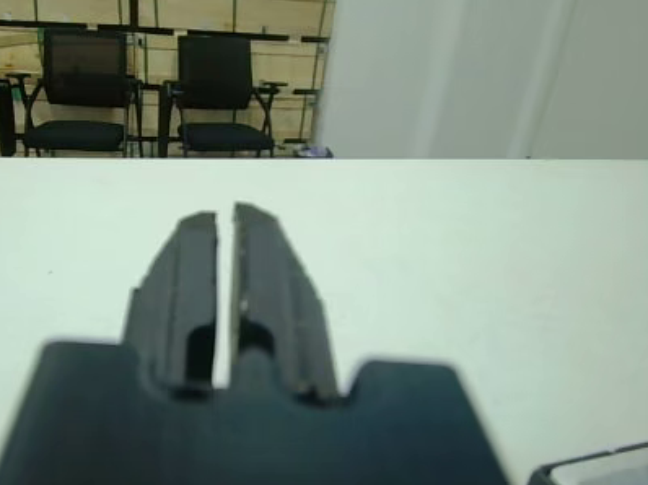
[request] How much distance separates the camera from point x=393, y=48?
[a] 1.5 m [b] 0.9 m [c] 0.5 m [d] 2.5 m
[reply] [d] 2.5 m
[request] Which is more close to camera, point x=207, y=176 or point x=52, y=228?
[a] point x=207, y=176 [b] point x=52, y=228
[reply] [b] point x=52, y=228
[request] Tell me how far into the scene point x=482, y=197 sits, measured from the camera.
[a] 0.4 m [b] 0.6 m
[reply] [b] 0.6 m
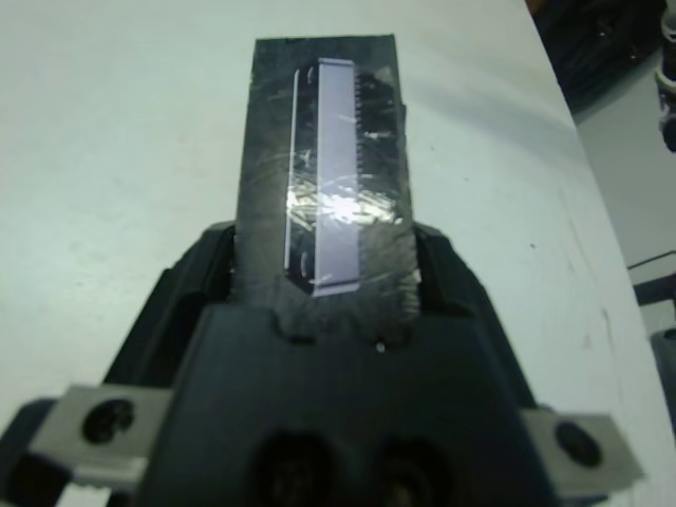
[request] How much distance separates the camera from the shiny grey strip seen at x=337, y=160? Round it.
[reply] 0.1 m
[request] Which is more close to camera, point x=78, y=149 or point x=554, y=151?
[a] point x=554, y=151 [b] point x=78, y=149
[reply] [b] point x=78, y=149
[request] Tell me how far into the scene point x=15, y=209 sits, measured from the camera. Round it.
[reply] 0.1 m
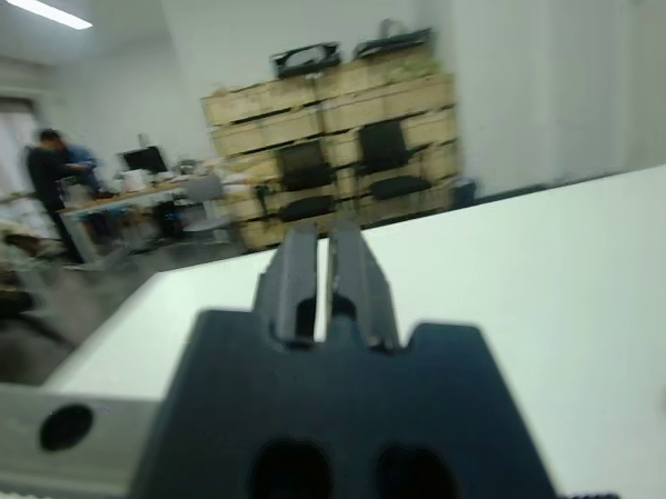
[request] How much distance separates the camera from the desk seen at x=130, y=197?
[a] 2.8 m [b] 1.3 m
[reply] [a] 2.8 m
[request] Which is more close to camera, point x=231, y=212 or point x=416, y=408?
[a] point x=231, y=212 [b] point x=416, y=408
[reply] [b] point x=416, y=408
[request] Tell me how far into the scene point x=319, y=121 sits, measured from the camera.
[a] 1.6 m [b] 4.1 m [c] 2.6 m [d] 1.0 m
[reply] [c] 2.6 m
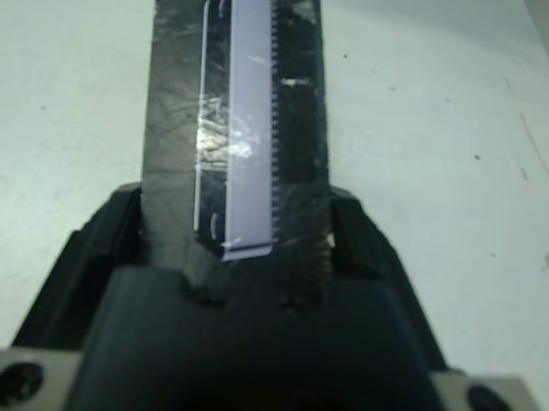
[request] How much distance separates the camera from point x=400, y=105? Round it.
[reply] 0.2 m
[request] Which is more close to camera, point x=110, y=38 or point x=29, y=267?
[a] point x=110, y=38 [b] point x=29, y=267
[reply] [b] point x=29, y=267
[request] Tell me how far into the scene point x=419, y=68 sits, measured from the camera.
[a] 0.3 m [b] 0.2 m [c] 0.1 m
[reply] [b] 0.2 m
